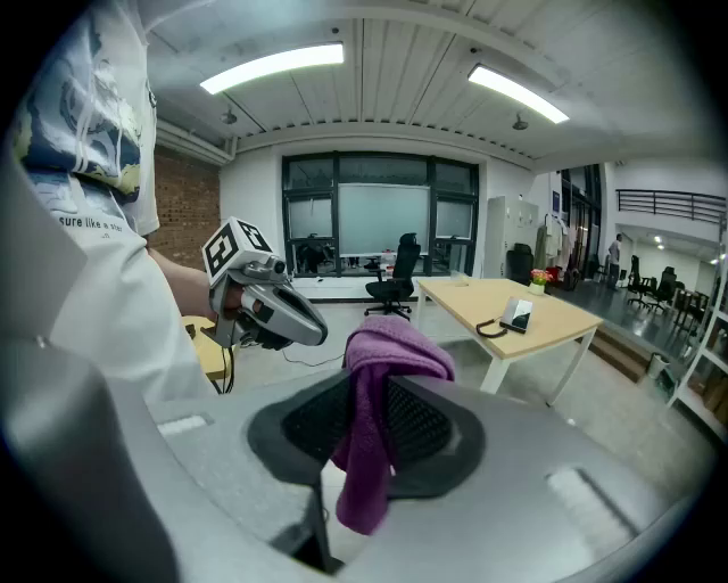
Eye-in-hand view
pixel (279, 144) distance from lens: 1.937 meters.
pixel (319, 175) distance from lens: 2.434 meters.
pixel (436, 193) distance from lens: 2.582 meters.
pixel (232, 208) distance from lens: 2.144 meters.
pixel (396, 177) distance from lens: 2.541 meters.
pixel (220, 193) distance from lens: 2.041 meters.
